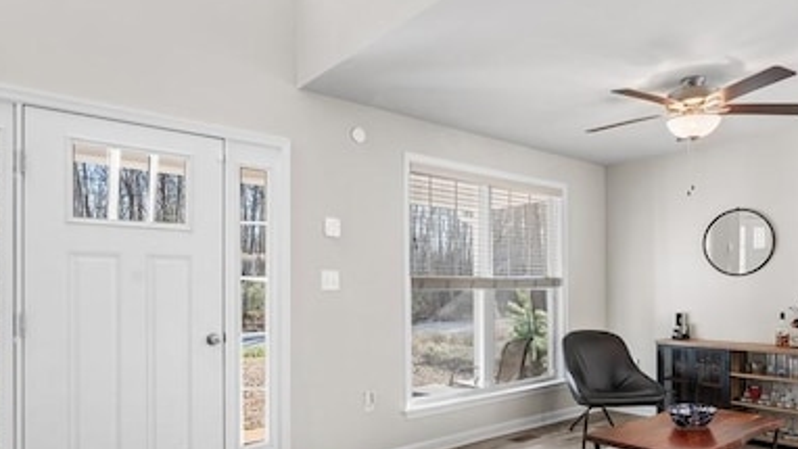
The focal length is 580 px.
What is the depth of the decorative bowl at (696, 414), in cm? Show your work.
Edge pixels: (669, 413), (716, 413)
Real size ≈ 26.3 cm
Apparent size = 716 - 669 = 47 px
Distance = focal length · real size / apparent size = 580 · 26.3 / 47 = 324.6 cm
